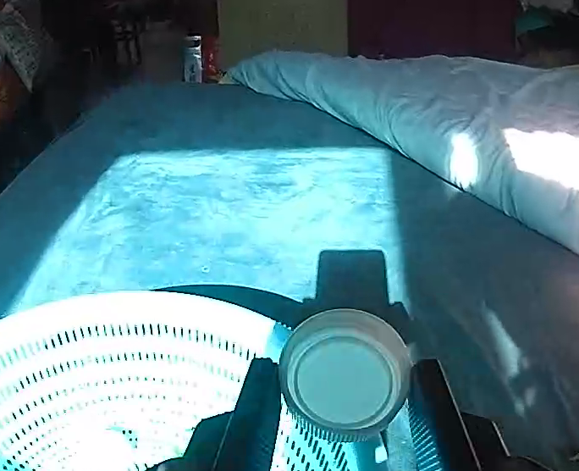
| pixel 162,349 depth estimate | 0.408 m |
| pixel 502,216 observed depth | 0.728 m |
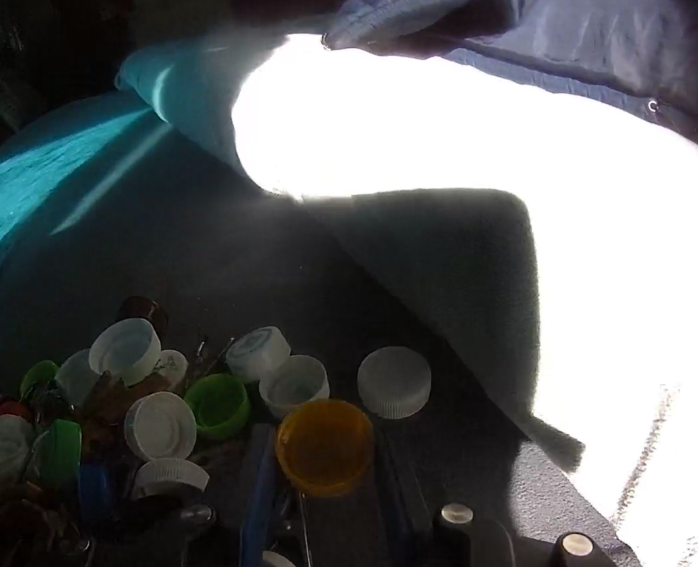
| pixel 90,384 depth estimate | 0.171 m |
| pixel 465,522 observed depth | 0.070 m |
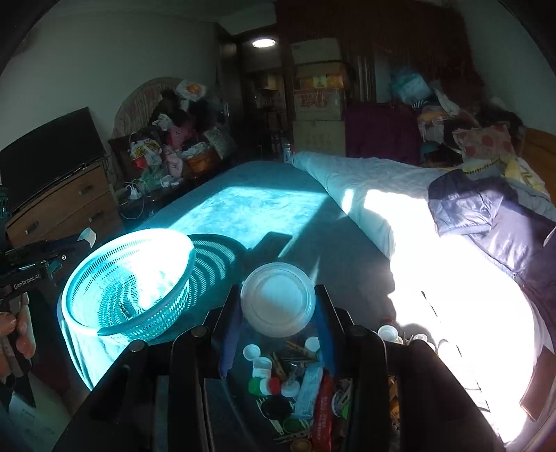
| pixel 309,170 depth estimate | 1.023 m |
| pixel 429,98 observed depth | 1.078 m |
